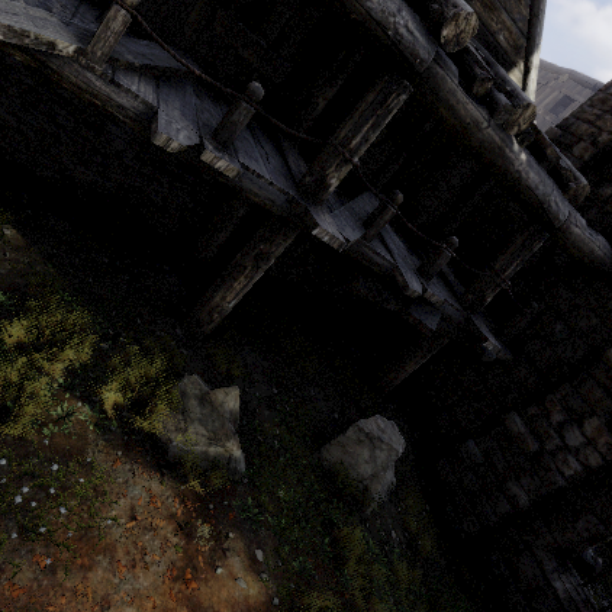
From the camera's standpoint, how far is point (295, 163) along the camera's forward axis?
266 inches

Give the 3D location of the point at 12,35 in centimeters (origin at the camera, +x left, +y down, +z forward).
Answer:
(238, -218, 335)

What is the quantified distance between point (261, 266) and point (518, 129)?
3.97m

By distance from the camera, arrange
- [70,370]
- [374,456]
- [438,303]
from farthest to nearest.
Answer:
[438,303]
[374,456]
[70,370]

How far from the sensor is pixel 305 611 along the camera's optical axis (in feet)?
15.4

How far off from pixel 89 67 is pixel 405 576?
7250 mm

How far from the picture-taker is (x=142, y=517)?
13.8 feet

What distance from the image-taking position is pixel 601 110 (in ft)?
34.3

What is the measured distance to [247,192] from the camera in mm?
5469

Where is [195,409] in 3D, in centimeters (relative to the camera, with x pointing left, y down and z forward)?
(133, 120, 533)

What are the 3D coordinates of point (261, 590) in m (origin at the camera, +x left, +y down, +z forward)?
(0.47, 2.74, 4.60)

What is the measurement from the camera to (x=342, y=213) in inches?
258

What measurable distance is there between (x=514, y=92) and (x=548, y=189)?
5.74 ft

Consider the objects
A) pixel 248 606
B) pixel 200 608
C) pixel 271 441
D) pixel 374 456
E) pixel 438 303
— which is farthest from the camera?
pixel 438 303

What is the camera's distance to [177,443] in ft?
16.1

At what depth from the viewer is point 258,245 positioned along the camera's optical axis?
6223mm

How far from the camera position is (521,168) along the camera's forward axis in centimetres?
711

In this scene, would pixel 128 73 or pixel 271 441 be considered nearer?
pixel 128 73

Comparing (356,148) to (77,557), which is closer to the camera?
(77,557)

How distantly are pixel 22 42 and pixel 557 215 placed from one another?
7.79 metres

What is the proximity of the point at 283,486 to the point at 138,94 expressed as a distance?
15.4ft

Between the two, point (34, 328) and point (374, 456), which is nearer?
point (34, 328)

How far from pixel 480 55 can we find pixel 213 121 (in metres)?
4.05
